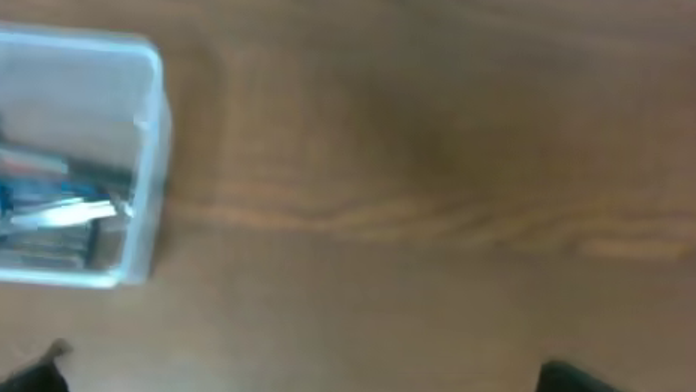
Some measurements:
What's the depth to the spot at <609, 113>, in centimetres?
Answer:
51.4
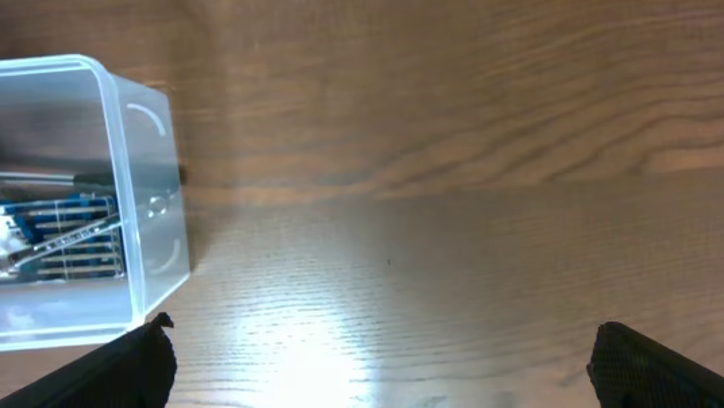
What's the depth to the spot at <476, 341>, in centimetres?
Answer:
37.8
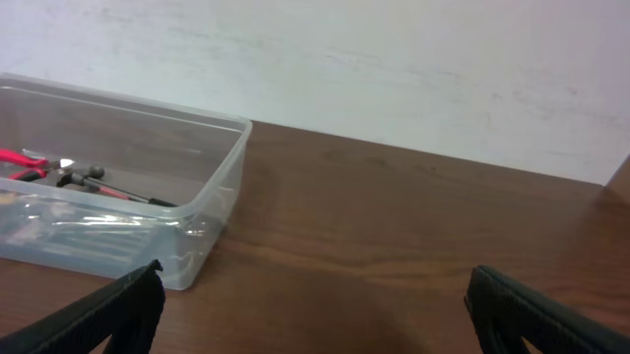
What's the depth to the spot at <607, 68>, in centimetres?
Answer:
52.5
